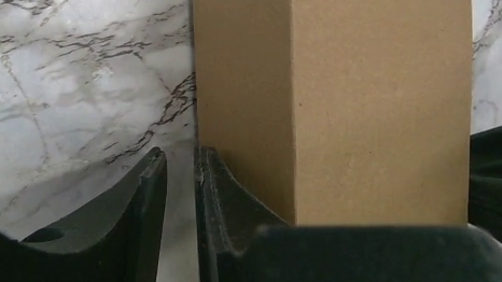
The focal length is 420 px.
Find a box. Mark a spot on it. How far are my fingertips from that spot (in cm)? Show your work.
Where the fingertips would meet: at (180, 156), depth ≈ 14.9 cm
Box: at (332, 19), depth ≈ 12.1 cm
Forward = object depth − fingertip depth = 12.1 − 14.9 = -2.8 cm
Right of the fingertips ≈ 4.5 cm
Down from the fingertips ≈ -4.2 cm
Distance = √(forward² + right² + down²) = √((-2.8)² + 4.5² + (-4.2)²) = 6.8 cm
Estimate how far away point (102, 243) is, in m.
0.066
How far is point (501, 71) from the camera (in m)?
0.276
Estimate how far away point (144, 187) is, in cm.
10.3
